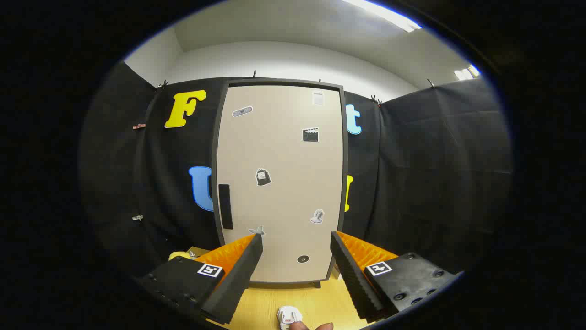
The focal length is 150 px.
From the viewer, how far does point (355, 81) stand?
116.4cm

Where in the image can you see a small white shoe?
(289, 316)

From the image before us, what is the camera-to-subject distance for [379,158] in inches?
44.76

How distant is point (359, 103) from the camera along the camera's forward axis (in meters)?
1.11

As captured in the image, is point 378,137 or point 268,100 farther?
point 378,137

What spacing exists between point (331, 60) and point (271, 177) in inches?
62.47

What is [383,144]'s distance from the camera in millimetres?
1107

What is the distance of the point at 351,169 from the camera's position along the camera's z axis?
3.679 ft

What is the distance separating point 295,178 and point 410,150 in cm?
95.1

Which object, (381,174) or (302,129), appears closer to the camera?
(302,129)

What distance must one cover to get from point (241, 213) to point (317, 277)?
15.58 inches

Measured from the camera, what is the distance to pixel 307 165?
0.40 meters

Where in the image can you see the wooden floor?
(320, 302)

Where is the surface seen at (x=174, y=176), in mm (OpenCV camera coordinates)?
(-790, 42, 739)

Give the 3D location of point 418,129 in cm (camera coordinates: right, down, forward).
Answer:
(85.1, -33.3, 75.3)

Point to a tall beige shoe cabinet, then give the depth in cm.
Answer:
[281,183], 38.8 cm

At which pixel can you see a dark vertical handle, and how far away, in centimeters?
(225, 206), 36.2 centimeters

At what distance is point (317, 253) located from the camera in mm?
411

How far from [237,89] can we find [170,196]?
881 mm

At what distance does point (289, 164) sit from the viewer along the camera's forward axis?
389 millimetres
